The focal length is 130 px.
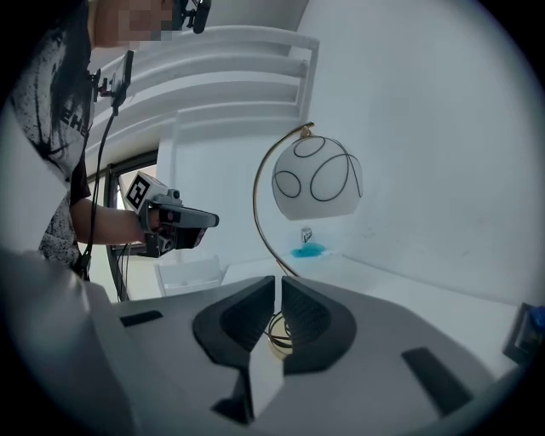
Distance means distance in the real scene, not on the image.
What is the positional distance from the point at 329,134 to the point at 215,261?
929 millimetres

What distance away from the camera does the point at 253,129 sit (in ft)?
2.68

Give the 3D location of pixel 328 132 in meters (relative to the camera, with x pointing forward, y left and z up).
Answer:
(0.600, -0.287, 0.444)

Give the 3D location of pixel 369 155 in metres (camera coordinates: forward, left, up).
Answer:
(0.401, -0.358, 0.225)

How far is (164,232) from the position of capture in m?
0.21

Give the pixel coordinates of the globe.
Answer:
(317, 180)

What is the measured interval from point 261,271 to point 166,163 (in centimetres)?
85.7

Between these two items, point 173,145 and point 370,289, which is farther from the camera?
point 173,145

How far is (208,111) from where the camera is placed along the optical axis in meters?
0.74

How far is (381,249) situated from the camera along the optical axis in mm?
401

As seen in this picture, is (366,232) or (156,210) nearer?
(156,210)

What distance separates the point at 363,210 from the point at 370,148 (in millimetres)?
251

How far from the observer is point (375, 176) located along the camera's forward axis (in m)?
0.40

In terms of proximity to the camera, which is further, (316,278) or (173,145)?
(173,145)

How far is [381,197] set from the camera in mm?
391

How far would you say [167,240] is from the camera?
21.4 centimetres

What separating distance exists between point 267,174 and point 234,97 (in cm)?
72.7

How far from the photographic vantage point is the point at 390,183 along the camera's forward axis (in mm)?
343
